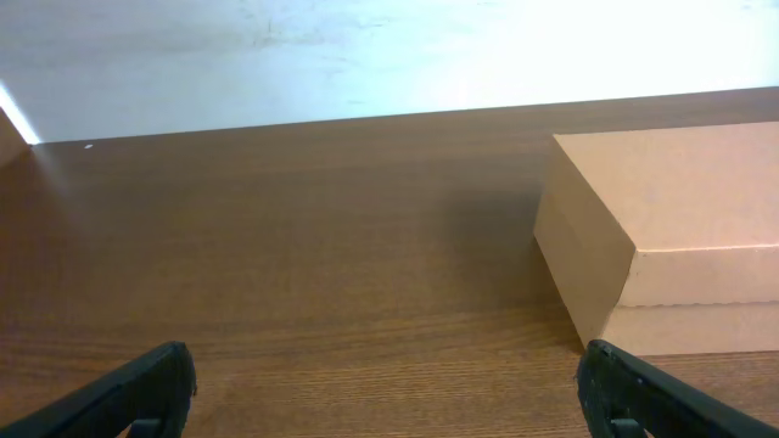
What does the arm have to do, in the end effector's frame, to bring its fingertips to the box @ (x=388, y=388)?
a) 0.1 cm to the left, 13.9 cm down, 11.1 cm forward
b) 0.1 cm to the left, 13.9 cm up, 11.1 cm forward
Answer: a)
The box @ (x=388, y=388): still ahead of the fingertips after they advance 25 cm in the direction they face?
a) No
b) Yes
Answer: a)
